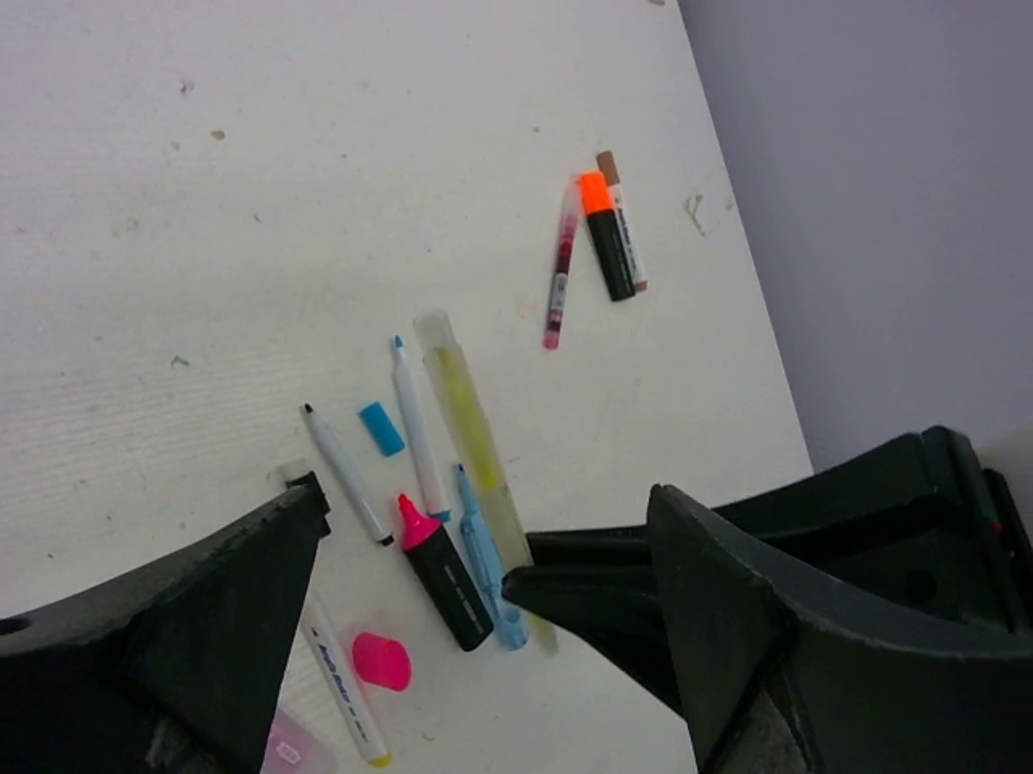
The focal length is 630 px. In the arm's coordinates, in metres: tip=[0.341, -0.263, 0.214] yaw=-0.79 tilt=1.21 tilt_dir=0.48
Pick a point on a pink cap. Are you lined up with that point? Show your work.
Pink cap: pixel (383, 658)
Spot straight below the gripper: (245, 530)
Offset right in the image ≈ 0.064 m
Offset up in the image ≈ -0.061 m
Image right, in the arm's axes = (cos(yaw), sin(yaw)) = (cos(-0.79), sin(-0.79)) = (0.704, -0.710)
Image up, in the arm's axes = (-sin(yaw), cos(yaw)) = (0.710, 0.704)
Move = offset right * image right + offset up * image up = 0.064 * (0.704, -0.710) + (-0.061) * (0.710, 0.704) = (0.002, -0.088) m
Goal = tip + move = (0.341, -0.263) + (0.002, -0.088) = (0.343, -0.351) m
Length of the move = sqrt(0.002^2 + (-0.088)^2) = 0.088 m
Lined up (within 0.02 m)? 0.088 >= 0.02, so no
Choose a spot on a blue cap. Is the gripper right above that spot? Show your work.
Blue cap: pixel (381, 428)
Spot straight below the gripper: (245, 530)
Offset right in the image ≈ 0.066 m
Offset up in the image ≈ 0.058 m
Image right, in the arm's axes = (cos(yaw), sin(yaw)) = (cos(-0.79), sin(-0.79)) = (0.704, -0.710)
Image up, in the arm's axes = (-sin(yaw), cos(yaw)) = (0.710, 0.704)
Move = offset right * image right + offset up * image up = 0.066 * (0.704, -0.710) + 0.058 * (0.710, 0.704) = (0.088, -0.006) m
Goal = tip + move = (0.341, -0.263) + (0.088, -0.006) = (0.429, -0.269) m
Length of the move = sqrt(0.088^2 + (-0.006)^2) = 0.088 m
Lined up (within 0.02 m)? 0.088 >= 0.02, so no
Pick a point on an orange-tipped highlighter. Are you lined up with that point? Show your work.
Orange-tipped highlighter: pixel (606, 242)
Spot straight below the gripper: (245, 530)
Offset right in the image ≈ 0.249 m
Offset up in the image ≈ 0.233 m
Image right, in the arm's axes = (cos(yaw), sin(yaw)) = (cos(-0.79), sin(-0.79)) = (0.704, -0.710)
Image up, in the arm's axes = (-sin(yaw), cos(yaw)) = (0.710, 0.704)
Move = offset right * image right + offset up * image up = 0.249 * (0.704, -0.710) + 0.233 * (0.710, 0.704) = (0.341, -0.013) m
Goal = tip + move = (0.341, -0.263) + (0.341, -0.013) = (0.682, -0.276) m
Length of the move = sqrt(0.341^2 + (-0.013)^2) = 0.341 m
Lined up (within 0.02 m)? 0.341 >= 0.02, so no
